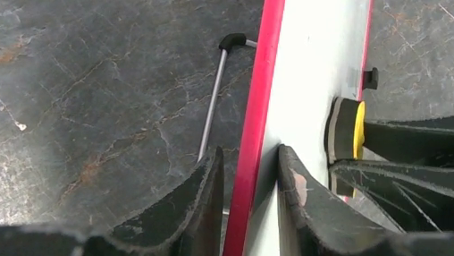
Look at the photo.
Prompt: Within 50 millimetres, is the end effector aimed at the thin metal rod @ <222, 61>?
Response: no

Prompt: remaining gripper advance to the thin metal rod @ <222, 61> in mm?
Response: approximately 166 millimetres

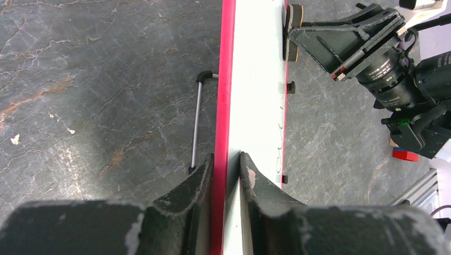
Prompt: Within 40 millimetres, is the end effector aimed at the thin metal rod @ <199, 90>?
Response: no

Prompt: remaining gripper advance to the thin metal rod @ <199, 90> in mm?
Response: approximately 169 millimetres

